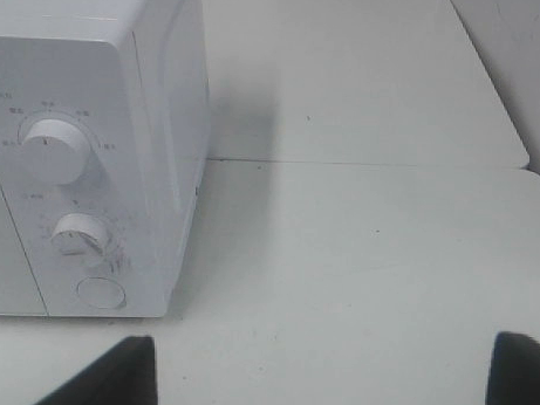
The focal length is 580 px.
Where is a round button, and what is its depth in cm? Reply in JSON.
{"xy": [56, 150], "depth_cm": 34.7}
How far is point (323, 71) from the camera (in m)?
0.844
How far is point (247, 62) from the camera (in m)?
0.850
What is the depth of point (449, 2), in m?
1.072
